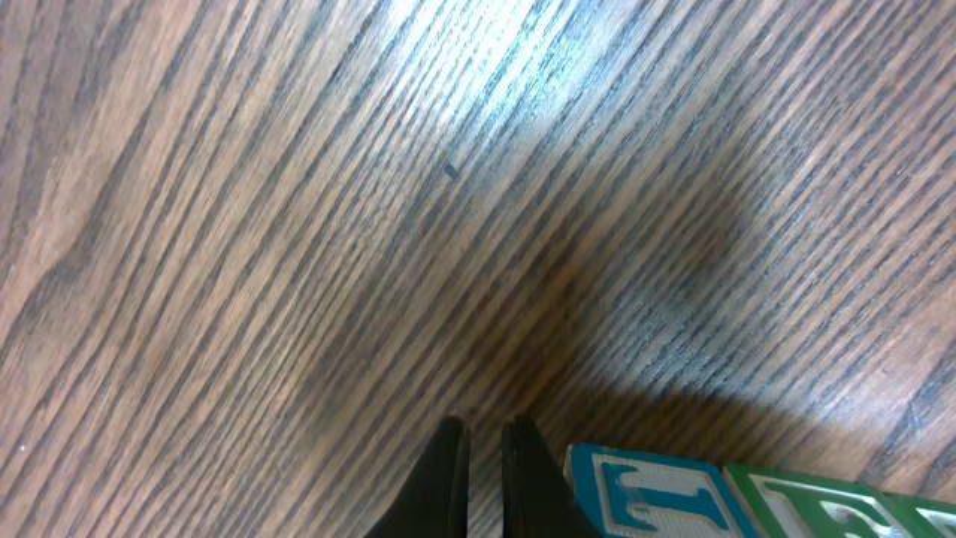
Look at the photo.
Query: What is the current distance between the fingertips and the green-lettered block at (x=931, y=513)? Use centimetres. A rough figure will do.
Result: 8 centimetres.
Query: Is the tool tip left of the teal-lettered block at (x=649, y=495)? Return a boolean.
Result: True
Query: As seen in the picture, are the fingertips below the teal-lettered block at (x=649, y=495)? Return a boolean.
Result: False.
